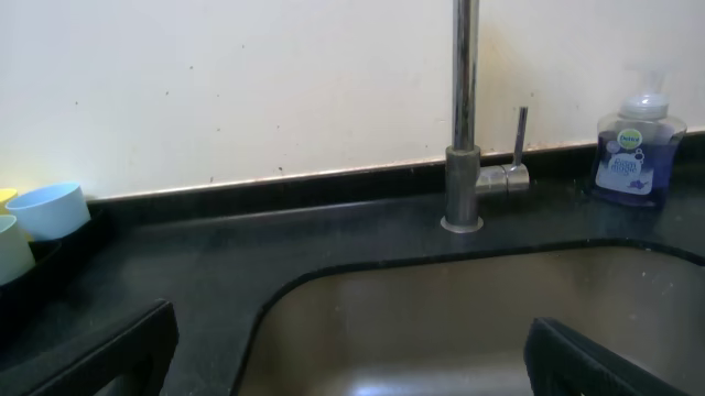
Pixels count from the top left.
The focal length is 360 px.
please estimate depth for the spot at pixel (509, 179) The camera is 371 millimeters from the spot at pixel (509, 179).
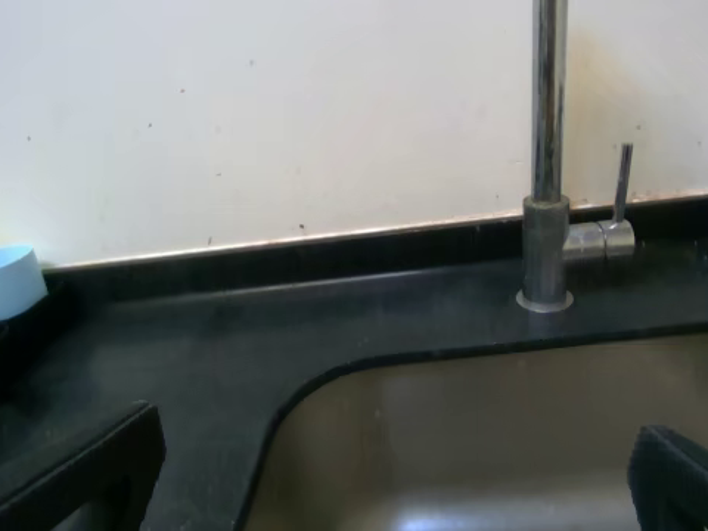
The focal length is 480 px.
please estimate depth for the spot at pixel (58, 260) The camera is 537 millimeters from the spot at pixel (58, 260).
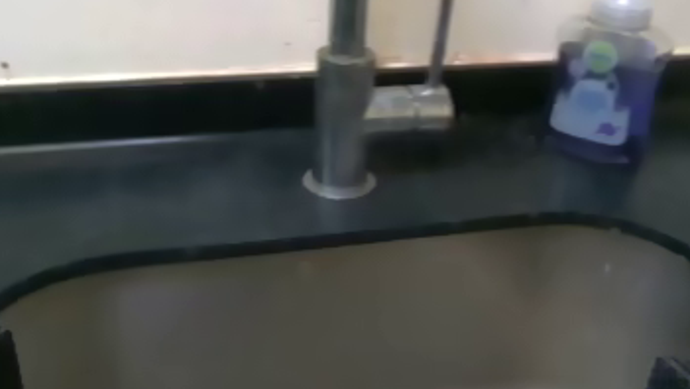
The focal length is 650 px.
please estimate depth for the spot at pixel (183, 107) The camera is 455 millimeters from the spot at pixel (183, 107).
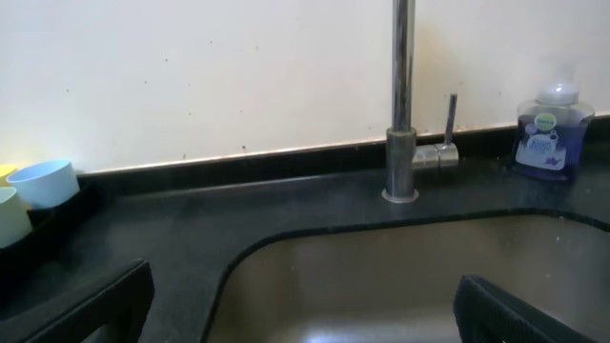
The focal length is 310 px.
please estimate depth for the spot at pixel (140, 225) The camera is 434 millimeters from the spot at pixel (140, 225).
